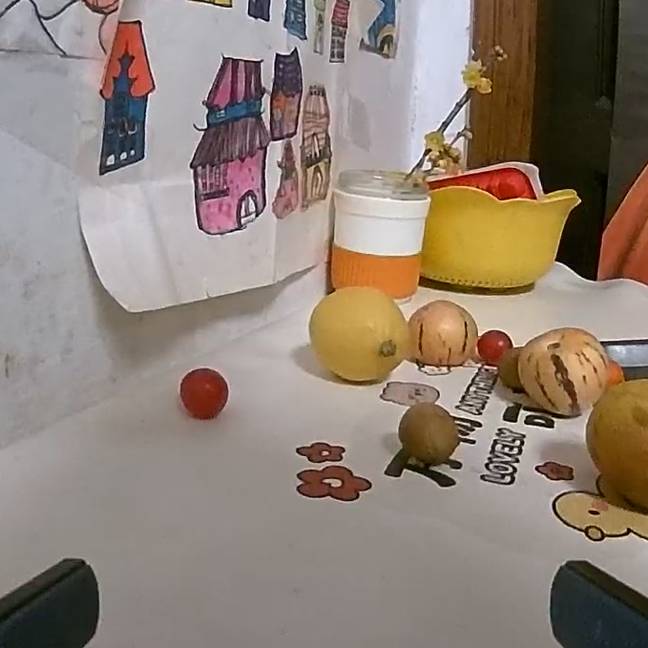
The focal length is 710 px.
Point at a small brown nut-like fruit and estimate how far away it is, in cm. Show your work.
Location: (426, 432)
Edge pixels: (403, 417), (454, 450)
Apparent size = √((454 − 403)² + (450 − 417)²) = 61 px
Actual size ≈ 2.7 cm
Distance = focal length × actual size ÷ apparent size = 710 × 2.7 ÷ 61 = 31.4 cm
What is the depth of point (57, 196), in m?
0.30
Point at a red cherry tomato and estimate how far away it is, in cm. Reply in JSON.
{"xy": [203, 389], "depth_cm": 34.1}
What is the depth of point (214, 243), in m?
0.42
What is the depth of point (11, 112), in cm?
26.4
